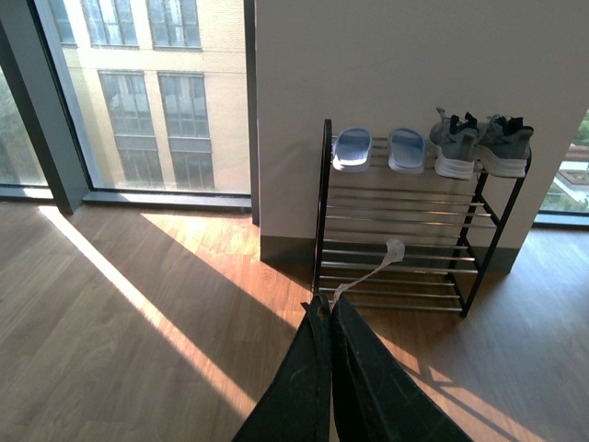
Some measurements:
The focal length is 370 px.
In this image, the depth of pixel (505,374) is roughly 37.6 inches.
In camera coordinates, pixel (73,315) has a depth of 43.0 inches.
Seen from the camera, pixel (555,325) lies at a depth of 43.3 inches.
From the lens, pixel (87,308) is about 44.0 inches away.
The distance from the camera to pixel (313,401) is 2.7 inches.
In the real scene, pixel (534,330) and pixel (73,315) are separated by 54.2 inches, point to point.
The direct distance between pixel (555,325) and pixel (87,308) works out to 56.0 inches.
